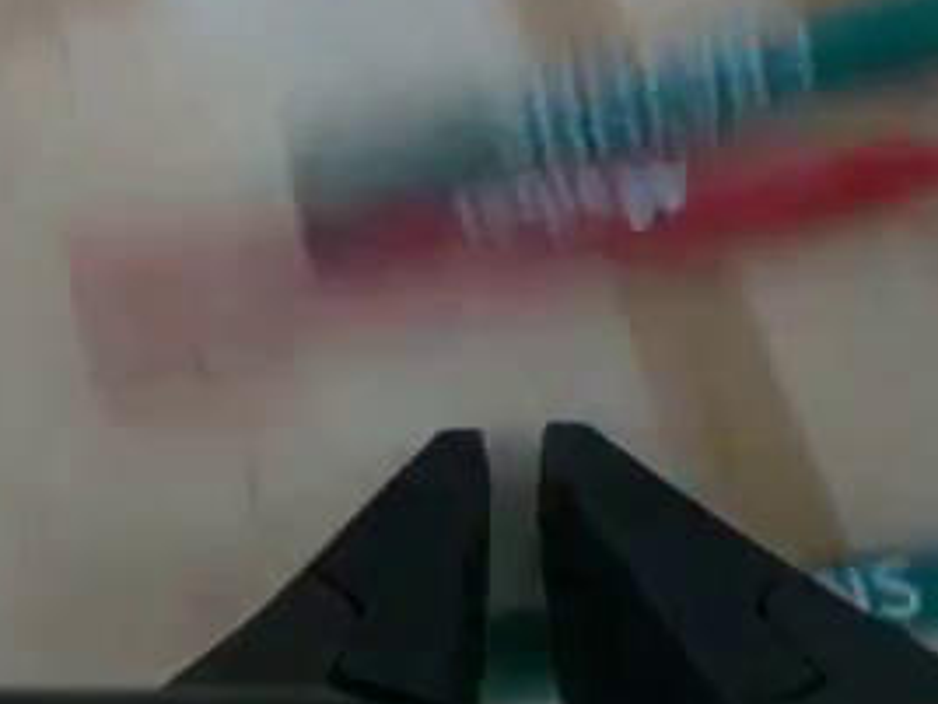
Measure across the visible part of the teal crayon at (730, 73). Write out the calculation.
Physical size ~ 1.1 cm
Edges: (721, 30), (742, 130)
Size in pixels = sqrt((742 - 721)**2 + (130 - 30)**2) = 102 px
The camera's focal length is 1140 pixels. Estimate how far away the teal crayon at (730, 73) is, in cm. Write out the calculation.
Distance from the camera = focal length * physical size / size in pixels = 1140 * 1.1 / 102 = 12.3 cm
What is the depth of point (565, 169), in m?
0.118
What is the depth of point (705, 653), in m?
0.064
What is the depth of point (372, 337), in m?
0.116
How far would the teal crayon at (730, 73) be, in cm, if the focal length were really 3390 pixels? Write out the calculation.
Distance from the camera = focal length * physical size / size in pixels = 3390 * 1.1 / 102 = 36.6 cm
